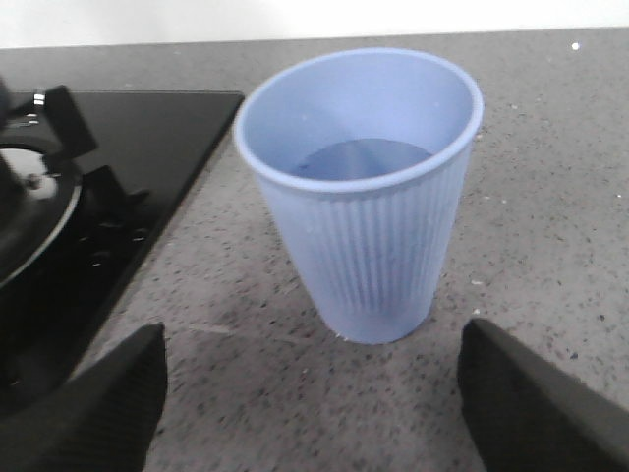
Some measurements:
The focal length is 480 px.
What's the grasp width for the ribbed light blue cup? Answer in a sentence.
The physical width of the ribbed light blue cup comes out to 7.4 centimeters.
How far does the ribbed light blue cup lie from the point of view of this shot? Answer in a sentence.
The camera's distance to the ribbed light blue cup comes out to 15.3 centimeters.
